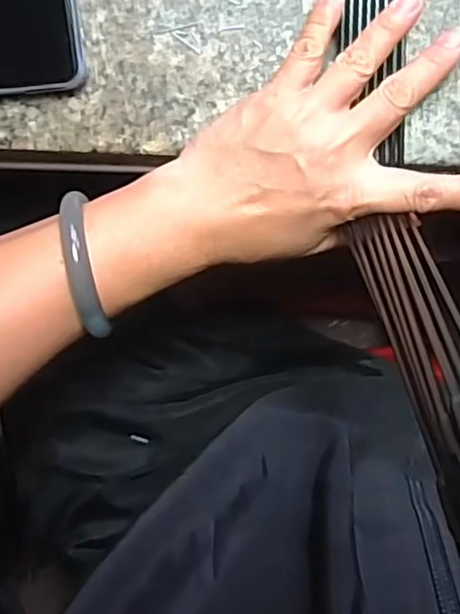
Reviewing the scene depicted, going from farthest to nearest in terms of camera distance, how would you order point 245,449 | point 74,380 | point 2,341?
point 74,380, point 245,449, point 2,341

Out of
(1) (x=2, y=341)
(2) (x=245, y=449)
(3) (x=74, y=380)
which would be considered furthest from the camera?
(3) (x=74, y=380)

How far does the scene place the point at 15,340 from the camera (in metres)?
0.282

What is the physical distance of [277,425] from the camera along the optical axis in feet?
1.106

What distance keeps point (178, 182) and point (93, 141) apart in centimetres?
6.0

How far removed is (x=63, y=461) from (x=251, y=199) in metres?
0.275

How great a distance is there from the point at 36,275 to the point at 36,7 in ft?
0.431

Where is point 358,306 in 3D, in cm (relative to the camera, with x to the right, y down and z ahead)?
(22.8, -0.5, 108.6)

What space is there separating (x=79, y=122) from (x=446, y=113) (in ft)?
0.624

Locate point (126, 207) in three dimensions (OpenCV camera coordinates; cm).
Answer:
(-4.7, -4.7, 29.0)

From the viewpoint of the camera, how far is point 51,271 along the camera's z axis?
0.278 meters

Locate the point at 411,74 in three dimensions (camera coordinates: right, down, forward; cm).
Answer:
(8.6, -11.0, 27.9)

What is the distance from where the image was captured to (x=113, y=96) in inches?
12.50

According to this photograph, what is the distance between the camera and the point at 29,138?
32.3 centimetres

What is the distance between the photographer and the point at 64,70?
30.2 centimetres

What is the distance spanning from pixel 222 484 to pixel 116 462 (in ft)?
0.632

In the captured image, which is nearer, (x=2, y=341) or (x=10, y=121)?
(x=2, y=341)

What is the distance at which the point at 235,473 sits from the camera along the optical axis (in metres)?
0.296

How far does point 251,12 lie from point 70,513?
365mm

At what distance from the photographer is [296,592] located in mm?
255

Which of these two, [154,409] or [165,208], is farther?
[154,409]

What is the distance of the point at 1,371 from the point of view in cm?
28.6
